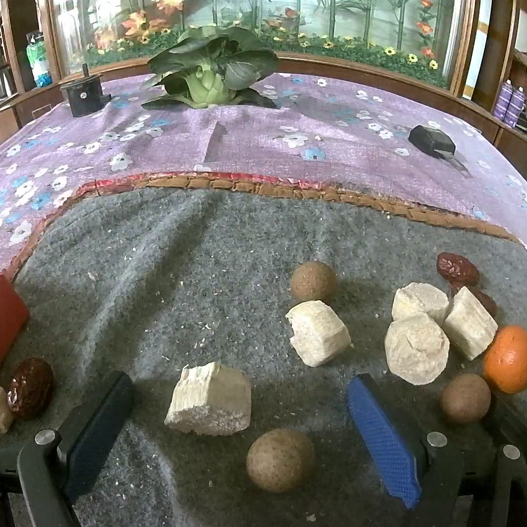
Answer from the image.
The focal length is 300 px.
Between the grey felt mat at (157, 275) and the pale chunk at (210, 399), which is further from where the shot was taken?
the grey felt mat
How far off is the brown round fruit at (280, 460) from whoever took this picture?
0.083m
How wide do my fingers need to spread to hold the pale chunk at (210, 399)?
0.027m
